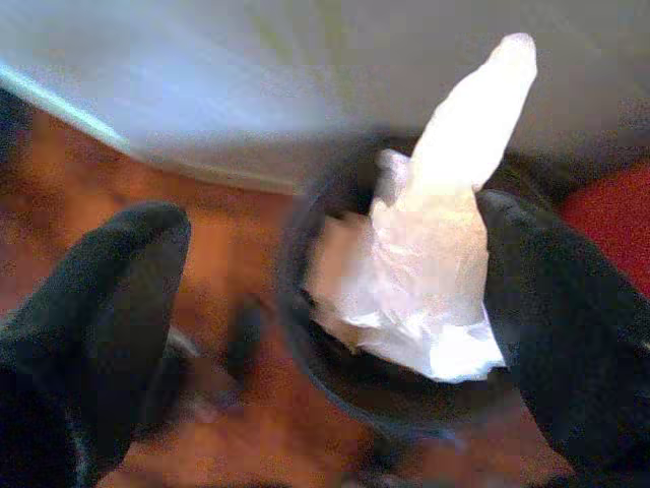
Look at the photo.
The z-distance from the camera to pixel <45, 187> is 0.845m.
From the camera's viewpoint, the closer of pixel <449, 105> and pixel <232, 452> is pixel <449, 105>.
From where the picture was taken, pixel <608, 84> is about 0.242m away.
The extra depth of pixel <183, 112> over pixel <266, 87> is 0.091m.
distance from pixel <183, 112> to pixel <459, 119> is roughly 0.382m
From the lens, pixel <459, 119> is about 0.101m away.
